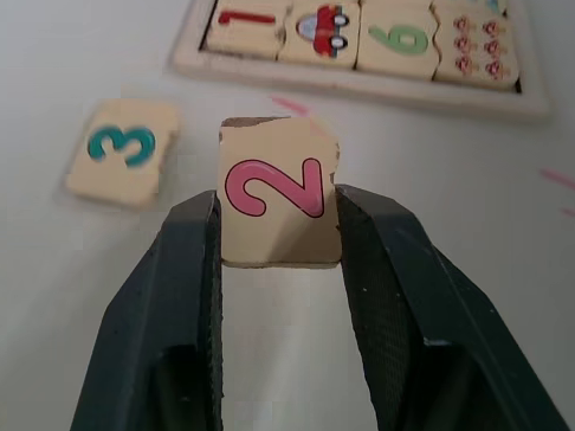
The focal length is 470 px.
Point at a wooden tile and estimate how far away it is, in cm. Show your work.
Pixel: (277, 163)
Endpoints: (278, 119), (280, 266)
Size in pixels = √((280 − 278)² + (266 − 119)²) = 147 px
Physical size ≈ 3.2 cm
Distance from the camera = focal length × physical size / size in pixels = 470 × 3.2 / 147 = 10.2 cm
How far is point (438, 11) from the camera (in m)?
0.176
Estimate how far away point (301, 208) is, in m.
0.097
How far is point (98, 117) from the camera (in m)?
0.149
